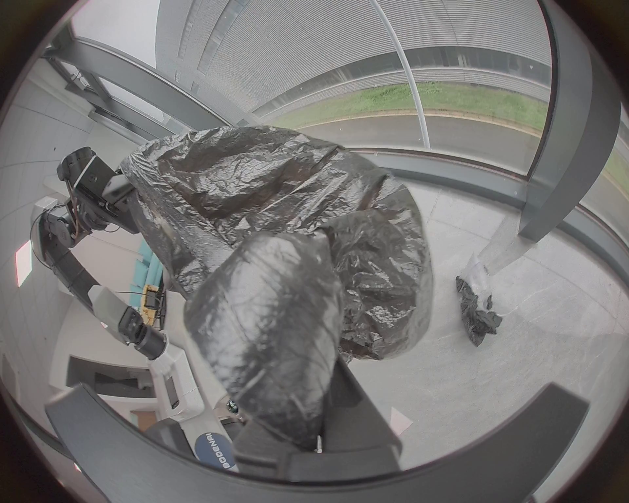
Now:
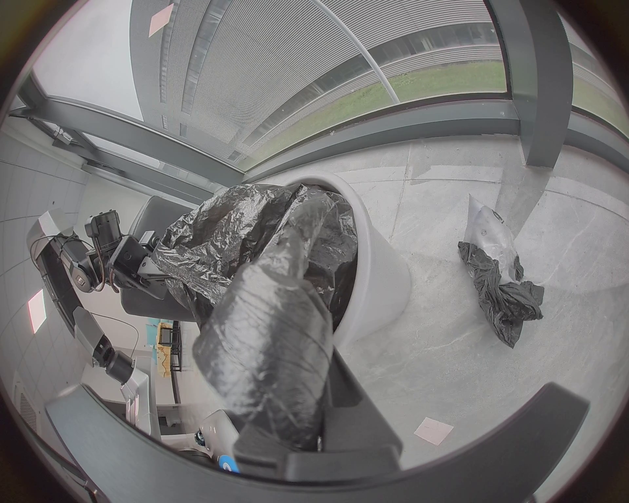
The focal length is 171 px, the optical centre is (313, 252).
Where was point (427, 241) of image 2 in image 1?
[435, 269]
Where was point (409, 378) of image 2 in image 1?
[406, 359]
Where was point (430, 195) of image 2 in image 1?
[444, 237]
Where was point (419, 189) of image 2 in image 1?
[437, 229]
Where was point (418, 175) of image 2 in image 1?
[439, 218]
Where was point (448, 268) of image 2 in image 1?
[445, 291]
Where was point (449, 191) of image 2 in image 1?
[458, 238]
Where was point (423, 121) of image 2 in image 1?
[456, 177]
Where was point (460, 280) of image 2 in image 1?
[451, 300]
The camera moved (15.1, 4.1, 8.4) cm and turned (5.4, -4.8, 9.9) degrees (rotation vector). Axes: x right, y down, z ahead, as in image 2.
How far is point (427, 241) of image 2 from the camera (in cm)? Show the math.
Same point in image 1: (435, 269)
Lens distortion: too large to triangulate
Depth by eye: about 27.7 cm
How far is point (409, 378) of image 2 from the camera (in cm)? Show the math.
Same point in image 1: (406, 359)
Lens distortion: too large to triangulate
Depth by eye: about 23.5 cm
